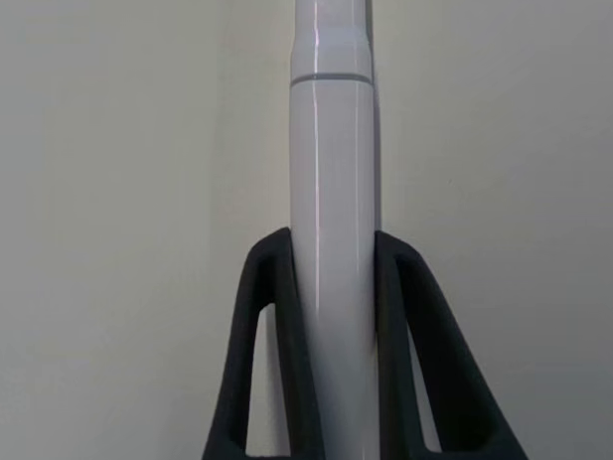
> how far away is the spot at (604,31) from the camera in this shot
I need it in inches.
I'd estimate 5.4 inches.
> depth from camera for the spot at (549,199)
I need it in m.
0.132 meters from the camera.
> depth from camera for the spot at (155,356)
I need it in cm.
13.8 centimeters from the camera.
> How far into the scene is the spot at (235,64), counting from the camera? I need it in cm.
I'd estimate 14.7 centimeters.
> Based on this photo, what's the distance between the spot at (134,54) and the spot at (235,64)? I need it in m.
Roughly 0.025 meters in a straight line.
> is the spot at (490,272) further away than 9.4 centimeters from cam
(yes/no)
Yes.
